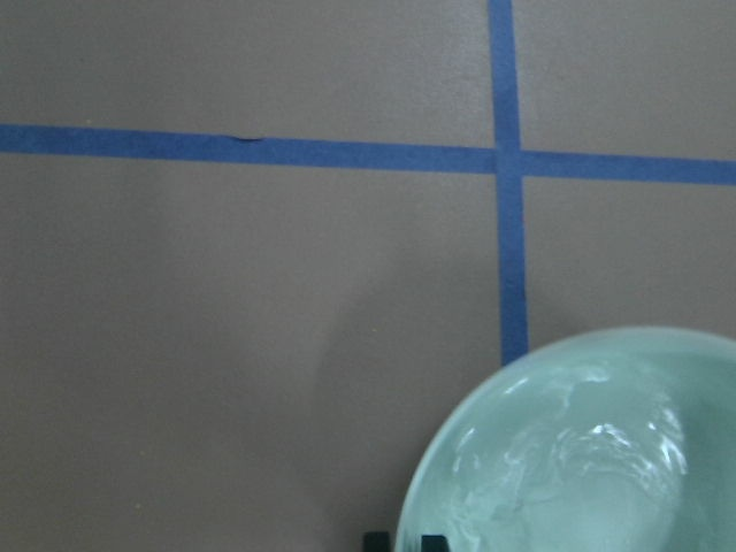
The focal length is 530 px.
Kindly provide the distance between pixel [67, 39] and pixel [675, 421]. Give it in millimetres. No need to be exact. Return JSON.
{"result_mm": 252}

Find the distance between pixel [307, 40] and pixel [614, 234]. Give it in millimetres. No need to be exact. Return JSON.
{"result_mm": 132}

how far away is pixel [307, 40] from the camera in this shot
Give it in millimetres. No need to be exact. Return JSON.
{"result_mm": 194}

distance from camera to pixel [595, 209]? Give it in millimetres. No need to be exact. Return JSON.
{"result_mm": 196}

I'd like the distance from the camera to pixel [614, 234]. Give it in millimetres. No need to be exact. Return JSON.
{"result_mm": 196}

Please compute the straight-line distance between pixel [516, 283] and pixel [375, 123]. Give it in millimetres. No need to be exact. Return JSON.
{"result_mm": 77}

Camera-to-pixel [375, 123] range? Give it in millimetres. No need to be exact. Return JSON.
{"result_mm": 192}

